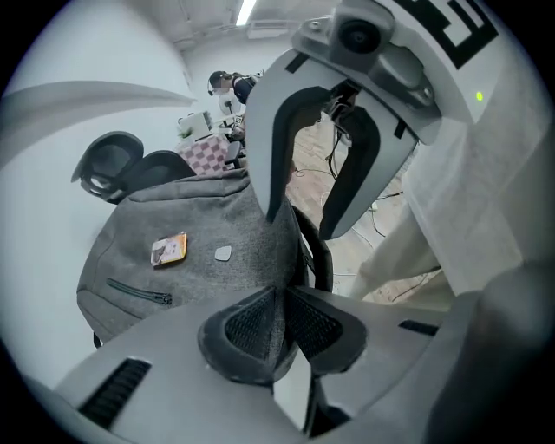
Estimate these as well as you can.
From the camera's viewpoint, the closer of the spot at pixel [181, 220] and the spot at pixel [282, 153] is the spot at pixel [282, 153].
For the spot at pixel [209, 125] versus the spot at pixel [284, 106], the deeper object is the spot at pixel [209, 125].
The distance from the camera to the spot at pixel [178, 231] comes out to 18 centimeters.
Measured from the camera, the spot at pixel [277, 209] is 9 centimeters away.
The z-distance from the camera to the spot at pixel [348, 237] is 96 centimeters.
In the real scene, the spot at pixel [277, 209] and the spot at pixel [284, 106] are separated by 6 centimeters, point to point.
